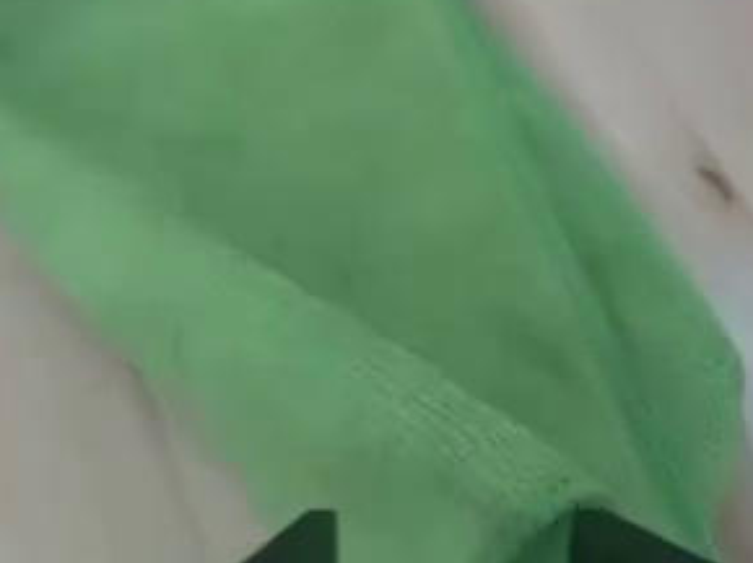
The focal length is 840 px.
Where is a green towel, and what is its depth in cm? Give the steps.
Position in the image: (323, 211)
Edges: (142, 372), (531, 81)
Apparent size = √((531 − 142)² + (372 − 81)²) = 486 px
Real size ≈ 11.9 cm
Depth = focal length × real size ÷ apparent size = 840 × 11.9 ÷ 486 = 20.6 cm
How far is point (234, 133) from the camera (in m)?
0.217
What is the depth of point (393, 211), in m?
0.200
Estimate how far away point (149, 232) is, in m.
0.201
